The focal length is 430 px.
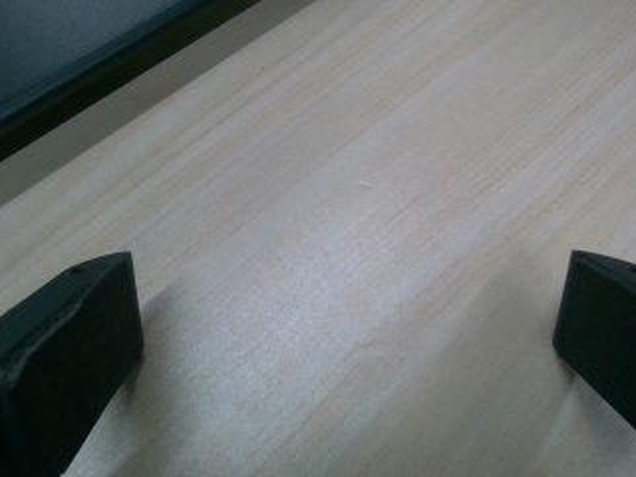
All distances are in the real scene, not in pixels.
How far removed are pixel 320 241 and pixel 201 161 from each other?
41 mm

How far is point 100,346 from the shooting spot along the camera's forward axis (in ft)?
0.243

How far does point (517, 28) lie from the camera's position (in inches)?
6.13

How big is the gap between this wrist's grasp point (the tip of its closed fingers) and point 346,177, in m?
0.026

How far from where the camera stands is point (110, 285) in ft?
0.251

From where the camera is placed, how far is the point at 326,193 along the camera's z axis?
0.391 feet

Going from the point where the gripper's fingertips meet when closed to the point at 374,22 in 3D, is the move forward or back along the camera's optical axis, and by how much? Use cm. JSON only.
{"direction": "forward", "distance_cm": 3.6}

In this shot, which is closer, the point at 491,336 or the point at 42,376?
the point at 42,376

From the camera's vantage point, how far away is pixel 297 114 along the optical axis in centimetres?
13.1

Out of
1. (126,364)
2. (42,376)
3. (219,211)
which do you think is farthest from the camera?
(219,211)

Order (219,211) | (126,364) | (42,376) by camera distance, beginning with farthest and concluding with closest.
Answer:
(219,211)
(126,364)
(42,376)

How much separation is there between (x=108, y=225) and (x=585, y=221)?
0.422 feet

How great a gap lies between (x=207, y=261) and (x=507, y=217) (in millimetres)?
82

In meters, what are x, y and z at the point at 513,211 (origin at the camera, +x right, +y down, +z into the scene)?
(0.054, -0.007, 0.121)

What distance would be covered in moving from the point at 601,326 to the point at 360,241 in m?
0.055

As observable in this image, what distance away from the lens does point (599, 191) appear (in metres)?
0.124

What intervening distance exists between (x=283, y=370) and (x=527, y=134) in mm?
101

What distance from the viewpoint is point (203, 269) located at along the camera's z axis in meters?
0.111

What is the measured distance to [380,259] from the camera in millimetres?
111

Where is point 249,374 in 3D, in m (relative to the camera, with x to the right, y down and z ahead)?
(-0.016, 0.032, 0.101)

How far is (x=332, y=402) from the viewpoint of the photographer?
98mm

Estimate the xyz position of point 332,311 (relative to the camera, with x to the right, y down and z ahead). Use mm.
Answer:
(4, 18, 106)

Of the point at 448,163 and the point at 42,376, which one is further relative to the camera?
the point at 448,163

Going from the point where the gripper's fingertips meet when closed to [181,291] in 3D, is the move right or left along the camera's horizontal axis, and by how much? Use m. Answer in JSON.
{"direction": "left", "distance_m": 0.041}

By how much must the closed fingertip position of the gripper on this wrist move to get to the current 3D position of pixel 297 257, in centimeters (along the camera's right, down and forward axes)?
(-1.1, -0.3, -0.1)

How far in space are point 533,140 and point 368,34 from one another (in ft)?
0.210
